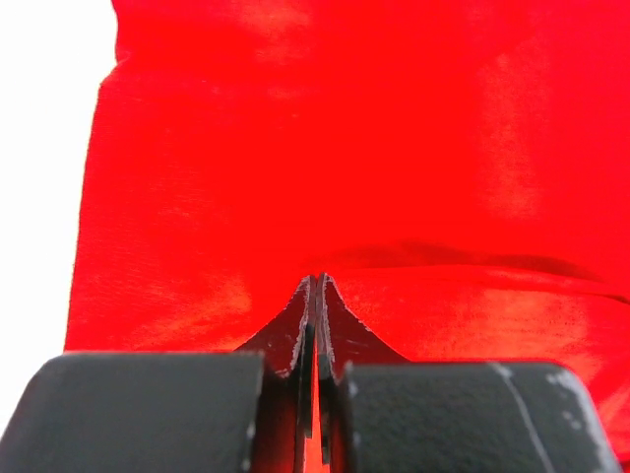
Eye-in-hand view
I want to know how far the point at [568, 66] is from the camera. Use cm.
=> 16.2cm
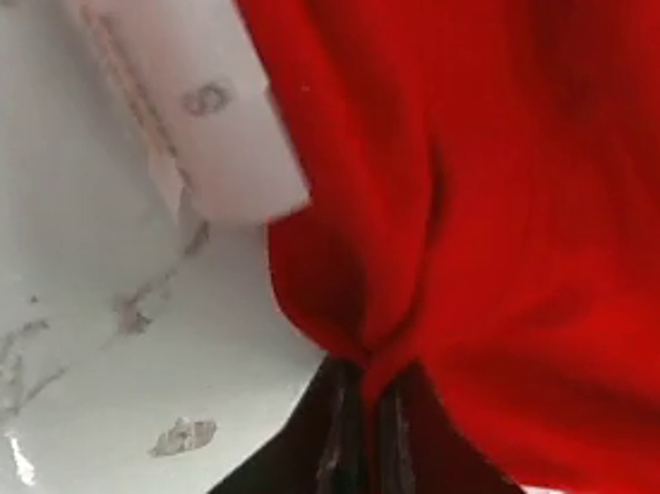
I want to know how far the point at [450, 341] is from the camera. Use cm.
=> 14.5cm
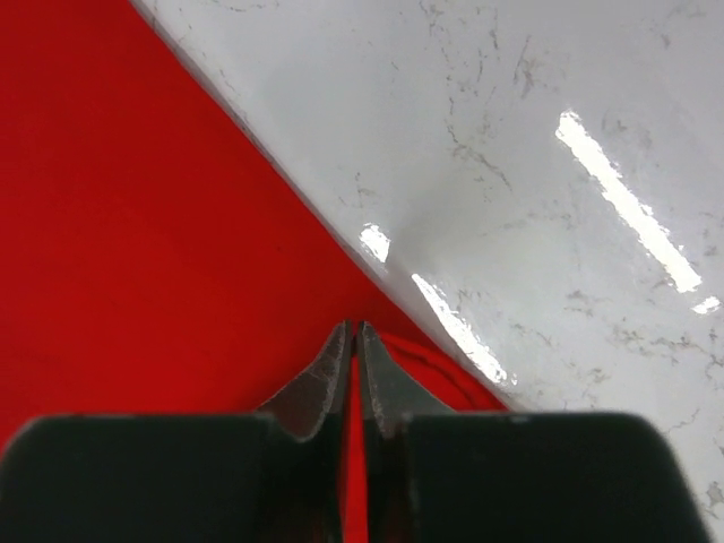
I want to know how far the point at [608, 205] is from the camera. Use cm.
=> 14.0cm
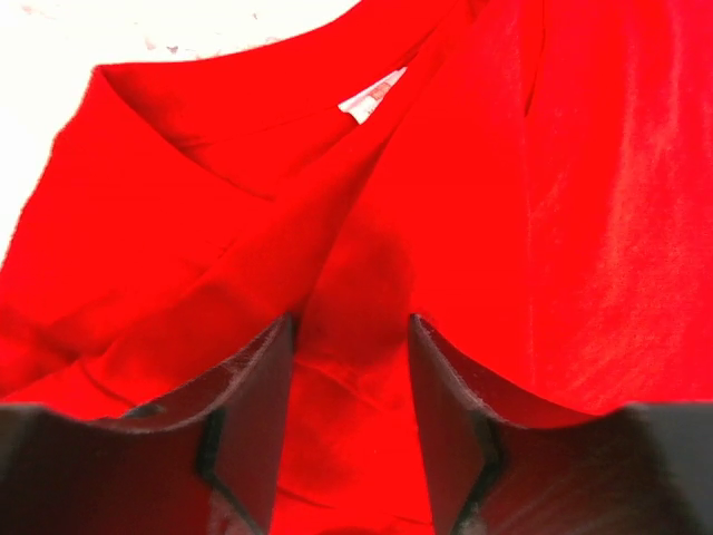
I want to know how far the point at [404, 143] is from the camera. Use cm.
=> 15.1cm
